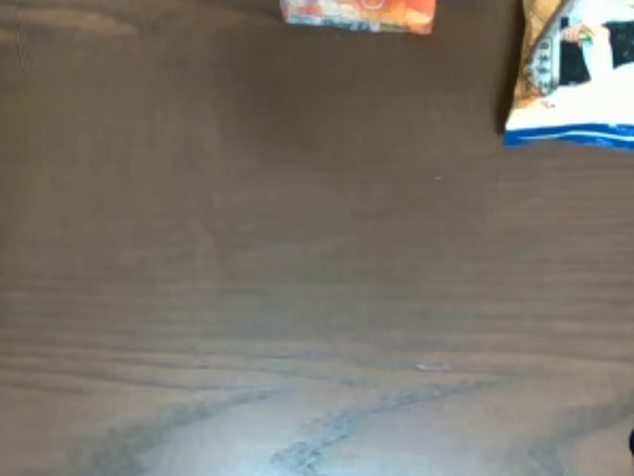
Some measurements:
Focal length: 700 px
Estimate the distance from the camera to point (571, 114). (Unit: cm) -> The depth is 31.5 cm.
Straight-line distance, point (71, 84) to point (571, 114)? (Unit: cm) -> 24.4 cm
distance from camera to point (383, 472)? (Unit: cm) -> 33.7 cm or so.
Less than 20 cm between the lens and point (144, 319)? (yes/no) -> no
Has point (299, 205) got more than 50 cm of space between it and the camera? (yes/no) -> no
